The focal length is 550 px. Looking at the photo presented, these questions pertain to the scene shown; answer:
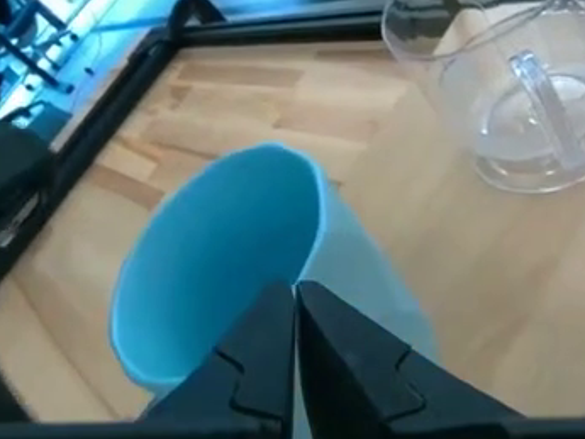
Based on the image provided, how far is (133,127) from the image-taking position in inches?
25.64

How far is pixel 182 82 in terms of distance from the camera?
0.641 meters

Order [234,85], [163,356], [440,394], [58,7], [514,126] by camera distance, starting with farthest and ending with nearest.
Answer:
1. [58,7]
2. [234,85]
3. [514,126]
4. [163,356]
5. [440,394]

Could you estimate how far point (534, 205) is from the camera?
0.234 m

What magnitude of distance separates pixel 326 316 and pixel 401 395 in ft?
0.083

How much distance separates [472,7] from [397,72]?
0.171m

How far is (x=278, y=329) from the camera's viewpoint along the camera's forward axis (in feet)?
0.271

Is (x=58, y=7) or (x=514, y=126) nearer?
(x=514, y=126)

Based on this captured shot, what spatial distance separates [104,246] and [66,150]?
221 mm

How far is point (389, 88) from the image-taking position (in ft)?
1.338

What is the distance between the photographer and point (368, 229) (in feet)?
0.917

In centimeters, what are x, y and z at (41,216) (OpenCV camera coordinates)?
(-29.7, -0.4, 63.4)

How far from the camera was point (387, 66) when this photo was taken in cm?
42.4

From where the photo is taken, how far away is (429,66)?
202 millimetres

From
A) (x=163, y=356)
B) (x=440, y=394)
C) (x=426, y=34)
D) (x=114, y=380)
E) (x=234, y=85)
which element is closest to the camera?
(x=440, y=394)

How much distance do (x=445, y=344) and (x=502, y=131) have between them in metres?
0.085

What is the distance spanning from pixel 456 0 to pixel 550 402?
163mm

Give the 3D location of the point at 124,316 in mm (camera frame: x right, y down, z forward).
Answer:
(-56, 32, 182)

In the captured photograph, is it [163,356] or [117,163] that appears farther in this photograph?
[117,163]

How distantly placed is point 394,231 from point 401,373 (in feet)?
0.661

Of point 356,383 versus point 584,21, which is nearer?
point 356,383

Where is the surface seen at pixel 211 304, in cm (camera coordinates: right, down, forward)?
(-3.2, 3.2, 21.2)

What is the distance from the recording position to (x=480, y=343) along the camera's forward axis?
0.214 metres
